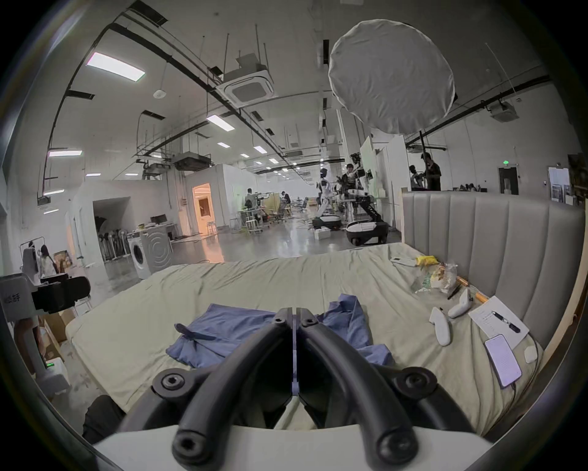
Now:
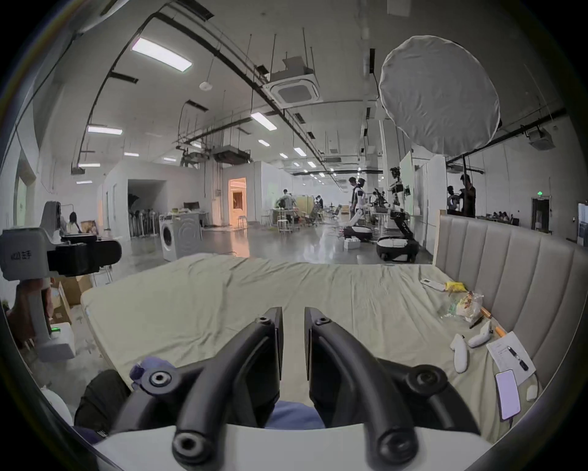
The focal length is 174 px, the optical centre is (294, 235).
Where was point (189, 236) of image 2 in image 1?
[159, 251]
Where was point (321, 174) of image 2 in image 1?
[284, 169]
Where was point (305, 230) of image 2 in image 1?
[275, 227]
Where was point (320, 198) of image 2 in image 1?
[285, 193]
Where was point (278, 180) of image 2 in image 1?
[242, 180]
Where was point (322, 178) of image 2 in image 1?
[286, 173]
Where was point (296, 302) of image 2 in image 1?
[267, 300]
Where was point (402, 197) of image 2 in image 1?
[365, 182]
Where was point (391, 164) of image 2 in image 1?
[351, 151]
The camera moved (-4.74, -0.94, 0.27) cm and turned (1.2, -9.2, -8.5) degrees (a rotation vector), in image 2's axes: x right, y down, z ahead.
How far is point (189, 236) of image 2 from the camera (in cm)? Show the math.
Match in image 1: (159, 251)
Lens distortion: too large to triangulate
Depth by eye ≈ 259.5 cm
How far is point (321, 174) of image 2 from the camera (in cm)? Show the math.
Match in image 1: (284, 169)
Lens distortion: small
With the camera's turn undone = (284, 169) rotated by (-1.2, 9.2, 8.5) degrees = (322, 174)
Parallax in x = 322 - 321 = 1 px, too small to triangulate
Depth by eye ≈ 714.6 cm
